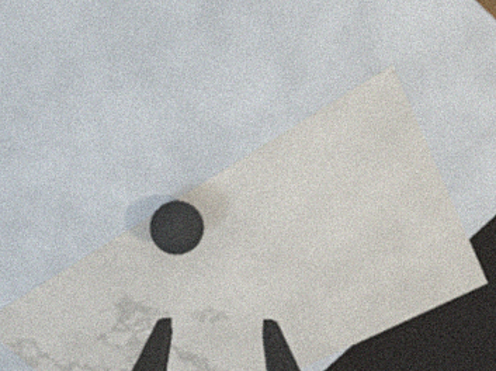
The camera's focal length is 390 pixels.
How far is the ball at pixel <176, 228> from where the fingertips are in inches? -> 7.2 in
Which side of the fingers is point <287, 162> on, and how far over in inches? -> 2.2 in right
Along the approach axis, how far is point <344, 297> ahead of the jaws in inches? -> 8.5 in
